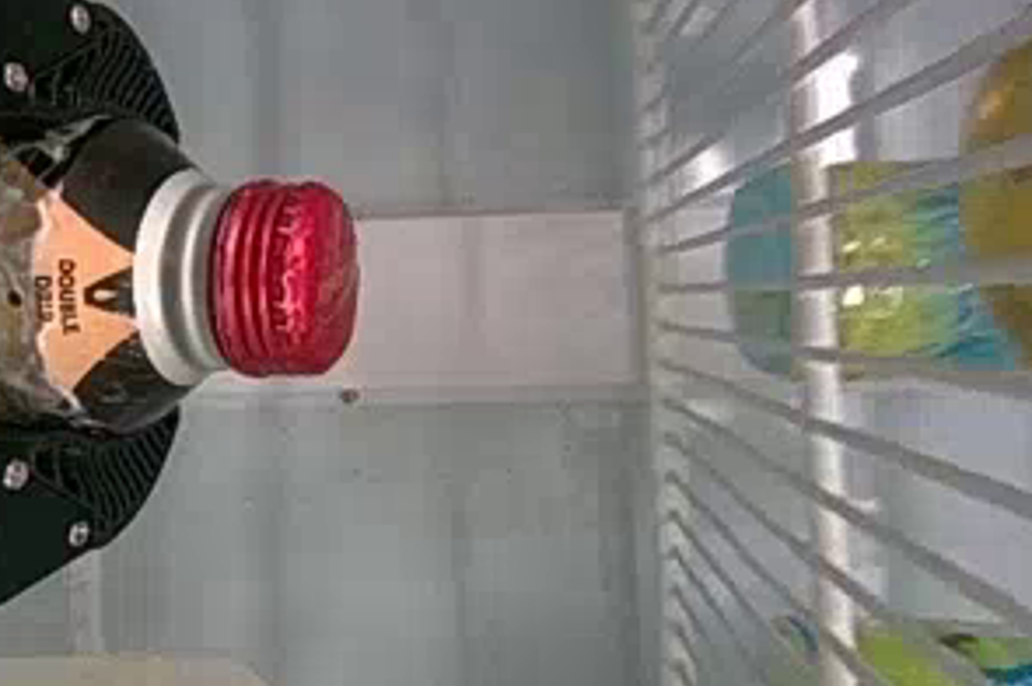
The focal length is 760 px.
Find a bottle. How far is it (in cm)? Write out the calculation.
Position in the image: (33, 281)
Opposite edges: (75, 127), (75, 421)
Apparent span = 421 - 127 = 294 px
Physical span: about 5.7 cm
Distance = focal length * physical span / apparent span = 760 * 5.7 / 294 = 14.7 cm
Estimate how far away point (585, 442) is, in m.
0.371
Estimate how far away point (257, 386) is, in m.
0.385
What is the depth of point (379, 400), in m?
0.379
